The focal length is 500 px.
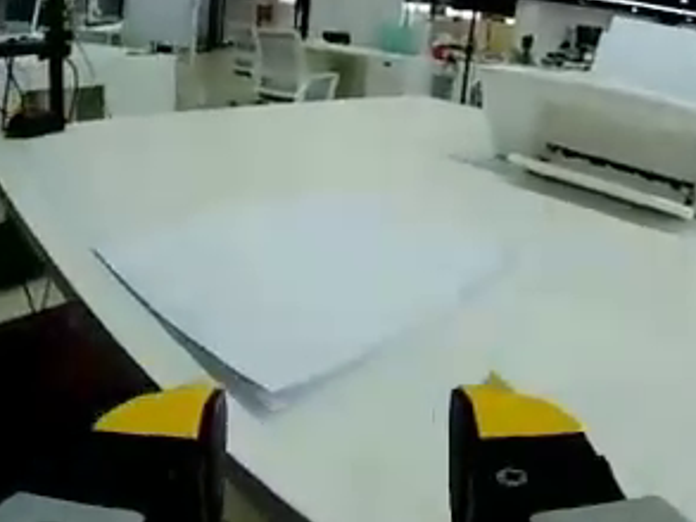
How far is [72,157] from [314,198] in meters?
0.317

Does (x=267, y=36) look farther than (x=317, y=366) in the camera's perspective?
Yes

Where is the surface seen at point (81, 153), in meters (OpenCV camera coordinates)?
(-0.348, -0.129, 0.577)

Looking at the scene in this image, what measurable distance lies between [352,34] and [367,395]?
5.946 metres

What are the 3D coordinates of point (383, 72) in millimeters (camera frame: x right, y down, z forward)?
(291, -1496, 3780)

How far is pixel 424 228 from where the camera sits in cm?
46.7

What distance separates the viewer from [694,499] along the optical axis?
0.176 meters

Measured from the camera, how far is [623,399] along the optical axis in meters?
0.249

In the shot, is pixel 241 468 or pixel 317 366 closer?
pixel 241 468

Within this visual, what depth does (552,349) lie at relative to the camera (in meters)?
0.296

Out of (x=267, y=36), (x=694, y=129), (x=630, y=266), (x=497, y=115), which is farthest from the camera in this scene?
(x=267, y=36)

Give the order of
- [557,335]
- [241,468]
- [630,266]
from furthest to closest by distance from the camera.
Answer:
1. [630,266]
2. [557,335]
3. [241,468]

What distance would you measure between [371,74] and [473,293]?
3.791 m

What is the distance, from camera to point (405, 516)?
18.3 cm

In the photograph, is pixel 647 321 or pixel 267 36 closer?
pixel 647 321

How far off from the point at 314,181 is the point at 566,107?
37.2 cm

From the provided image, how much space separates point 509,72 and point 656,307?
0.424m

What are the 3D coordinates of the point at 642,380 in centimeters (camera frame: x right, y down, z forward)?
(17.8, 8.2, 26.5)

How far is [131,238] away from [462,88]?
415.0cm

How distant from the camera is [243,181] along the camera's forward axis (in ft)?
1.786

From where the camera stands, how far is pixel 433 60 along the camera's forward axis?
3994 millimetres

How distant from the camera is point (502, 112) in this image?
2.288ft

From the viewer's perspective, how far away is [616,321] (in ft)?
1.079
